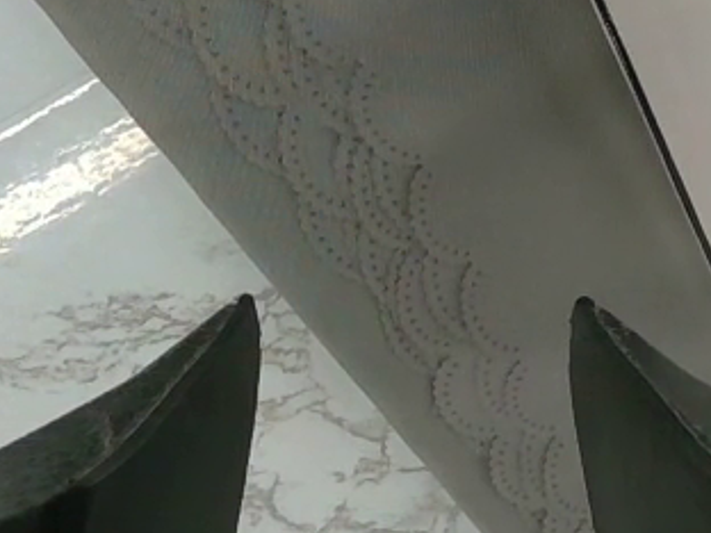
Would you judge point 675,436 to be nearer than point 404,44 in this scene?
Yes

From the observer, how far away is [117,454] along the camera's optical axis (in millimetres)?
89

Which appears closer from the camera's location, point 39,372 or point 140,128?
point 140,128

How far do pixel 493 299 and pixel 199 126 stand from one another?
0.302ft

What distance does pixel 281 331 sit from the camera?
0.254 m

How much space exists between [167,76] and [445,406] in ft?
0.392

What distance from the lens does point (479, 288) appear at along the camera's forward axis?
24.4 centimetres

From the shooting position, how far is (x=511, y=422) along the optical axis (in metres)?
0.264

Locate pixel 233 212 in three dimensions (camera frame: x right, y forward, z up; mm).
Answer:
(-30, 223, 14)

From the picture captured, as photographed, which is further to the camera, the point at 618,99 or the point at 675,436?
the point at 618,99

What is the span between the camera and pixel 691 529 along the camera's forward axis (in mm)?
83

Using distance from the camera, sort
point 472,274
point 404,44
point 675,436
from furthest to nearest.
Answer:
1. point 472,274
2. point 404,44
3. point 675,436

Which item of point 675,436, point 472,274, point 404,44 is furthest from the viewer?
point 472,274

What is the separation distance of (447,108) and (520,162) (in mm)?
25

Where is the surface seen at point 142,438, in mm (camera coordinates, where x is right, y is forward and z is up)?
(-21, 93, -17)

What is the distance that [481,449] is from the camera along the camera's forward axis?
0.266 m

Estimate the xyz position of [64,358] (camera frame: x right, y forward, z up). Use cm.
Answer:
(-7.8, 25.0, -2.5)

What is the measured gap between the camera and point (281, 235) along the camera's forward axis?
228 millimetres

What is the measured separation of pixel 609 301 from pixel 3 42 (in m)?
0.173

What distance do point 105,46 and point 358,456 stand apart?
142 millimetres

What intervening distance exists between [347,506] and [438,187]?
0.111 metres

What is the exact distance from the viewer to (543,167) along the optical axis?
0.231m

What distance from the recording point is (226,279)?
24.5cm
